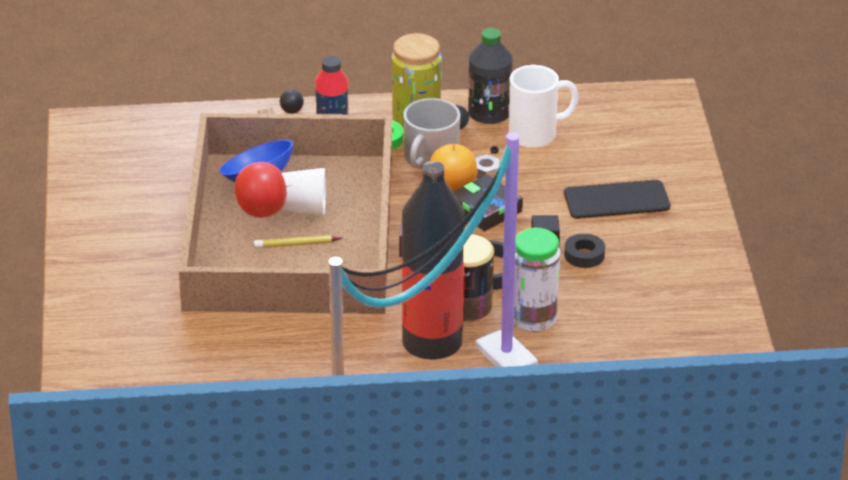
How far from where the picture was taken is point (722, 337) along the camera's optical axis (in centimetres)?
408.0

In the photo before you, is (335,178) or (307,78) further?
(307,78)

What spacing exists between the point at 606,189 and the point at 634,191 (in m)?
0.043

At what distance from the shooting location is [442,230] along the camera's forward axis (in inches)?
153.39

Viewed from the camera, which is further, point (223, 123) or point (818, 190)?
point (818, 190)

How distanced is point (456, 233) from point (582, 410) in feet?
1.212

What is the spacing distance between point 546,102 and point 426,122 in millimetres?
195

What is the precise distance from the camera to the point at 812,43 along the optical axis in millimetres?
5855

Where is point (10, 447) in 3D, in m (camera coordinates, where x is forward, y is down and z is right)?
(4.847, 0.358, -0.714)

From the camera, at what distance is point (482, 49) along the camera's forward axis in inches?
174.87

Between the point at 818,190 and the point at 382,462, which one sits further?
the point at 818,190

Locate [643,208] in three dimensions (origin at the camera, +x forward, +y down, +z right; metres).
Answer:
(4.312, -0.048, 0.337)

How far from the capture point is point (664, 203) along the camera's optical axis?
14.181ft

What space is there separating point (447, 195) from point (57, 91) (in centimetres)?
198.2

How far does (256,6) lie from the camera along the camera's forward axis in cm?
595.7

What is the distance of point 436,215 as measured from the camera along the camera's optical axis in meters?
3.891

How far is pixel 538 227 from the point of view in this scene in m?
4.219
